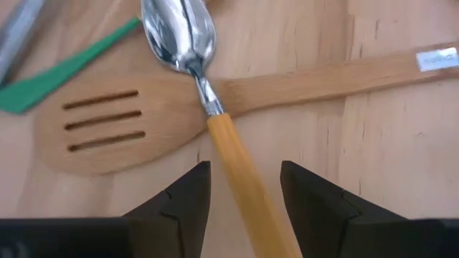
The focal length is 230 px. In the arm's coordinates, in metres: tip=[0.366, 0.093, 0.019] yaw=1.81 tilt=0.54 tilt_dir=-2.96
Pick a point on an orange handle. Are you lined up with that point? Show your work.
Orange handle: at (271, 244)
Spot straight below the gripper: (248, 169)
Gap right in the picture ~ 0.010 m
Gap up in the picture ~ -0.032 m
Picture right, in the arm's axes = (cos(yaw), sin(yaw)) = (cos(1.81), sin(1.81)) = (-0.237, 0.972)
Picture up, in the arm's axes = (-sin(yaw), cos(yaw)) = (-0.972, -0.237)
Move = gap right * picture right + gap up * picture up = 0.010 * (-0.237, 0.972) + (-0.032) * (-0.972, -0.237) = (0.029, 0.017) m
Goal = tip + move = (0.366, 0.093) + (0.029, 0.017) = (0.395, 0.110) m
Distance to move = sqrt(0.029**2 + 0.017**2) = 0.034 m
Lined up (within 0.02 m)? 0.034 >= 0.02, so no
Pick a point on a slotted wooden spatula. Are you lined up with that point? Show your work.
Slotted wooden spatula: at (115, 119)
Spot straight below the gripper: (248, 169)
Gap right in the picture ~ -0.076 m
Gap up in the picture ~ 0.030 m
Picture right, in the arm's axes = (cos(yaw), sin(yaw)) = (cos(1.81), sin(1.81)) = (-0.237, 0.972)
Picture up, in the arm's axes = (-sin(yaw), cos(yaw)) = (-0.972, -0.237)
Move = gap right * picture right + gap up * picture up = -0.076 * (-0.237, 0.972) + 0.030 * (-0.972, -0.237) = (-0.011, -0.081) m
Goal = tip + move = (0.366, 0.093) + (-0.011, -0.081) = (0.355, 0.012) m
Distance to move = sqrt((-0.011)**2 + (-0.081)**2) = 0.082 m
Lined up (within 0.02 m)? 0.082 >= 0.02, so no
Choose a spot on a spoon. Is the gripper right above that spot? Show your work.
Spoon: at (179, 28)
Spot straight below the gripper: (248, 169)
Gap right in the picture ~ -0.038 m
Gap up in the picture ~ 0.080 m
Picture right, in the arm's axes = (cos(yaw), sin(yaw)) = (cos(1.81), sin(1.81)) = (-0.237, 0.972)
Picture up, in the arm's axes = (-sin(yaw), cos(yaw)) = (-0.972, -0.237)
Move = gap right * picture right + gap up * picture up = -0.038 * (-0.237, 0.972) + 0.080 * (-0.972, -0.237) = (-0.069, -0.056) m
Goal = tip + move = (0.366, 0.093) + (-0.069, -0.056) = (0.297, 0.037) m
Distance to move = sqrt((-0.069)**2 + (-0.056)**2) = 0.089 m
Lined up (within 0.02 m)? 0.089 >= 0.02, so no
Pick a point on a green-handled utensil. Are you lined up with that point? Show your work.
Green-handled utensil: at (23, 94)
Spot straight below the gripper: (248, 169)
Gap right in the picture ~ -0.133 m
Gap up in the picture ~ 0.045 m
Picture right, in the arm's axes = (cos(yaw), sin(yaw)) = (cos(1.81), sin(1.81)) = (-0.237, 0.972)
Picture up, in the arm's axes = (-sin(yaw), cos(yaw)) = (-0.972, -0.237)
Move = gap right * picture right + gap up * picture up = -0.133 * (-0.237, 0.972) + 0.045 * (-0.972, -0.237) = (-0.012, -0.140) m
Goal = tip + move = (0.366, 0.093) + (-0.012, -0.140) = (0.354, -0.047) m
Distance to move = sqrt((-0.012)**2 + (-0.140)**2) = 0.141 m
Lined up (within 0.02 m)? 0.141 >= 0.02, so no
